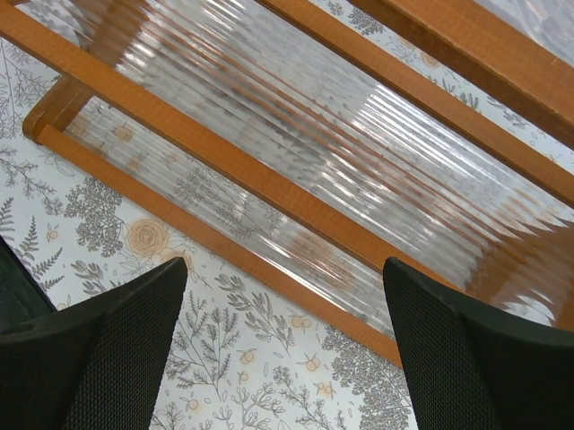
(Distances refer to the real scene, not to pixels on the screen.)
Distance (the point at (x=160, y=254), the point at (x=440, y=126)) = 366 mm
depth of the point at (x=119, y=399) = 91 mm
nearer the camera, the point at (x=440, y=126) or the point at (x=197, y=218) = The point at (x=197, y=218)
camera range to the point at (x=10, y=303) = 335 mm
